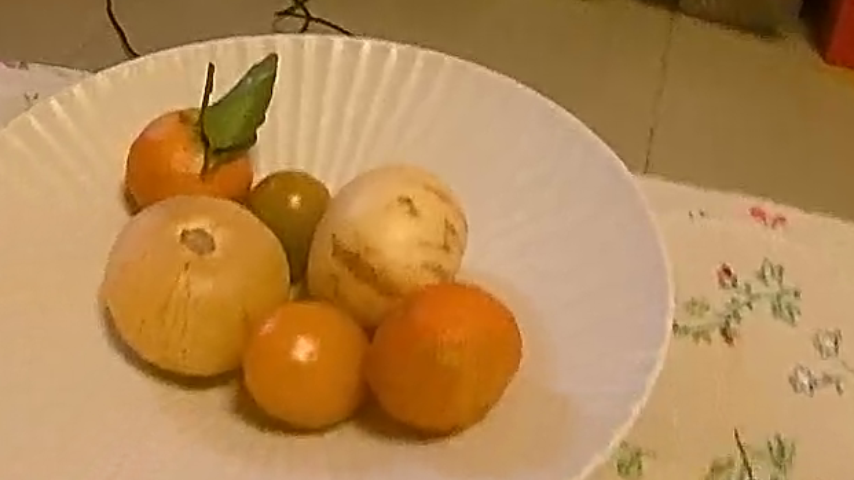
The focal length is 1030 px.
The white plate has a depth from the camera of 25.2 centimetres.
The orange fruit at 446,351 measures 3.9 centimetres across.
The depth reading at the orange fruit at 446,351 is 24.2 centimetres.
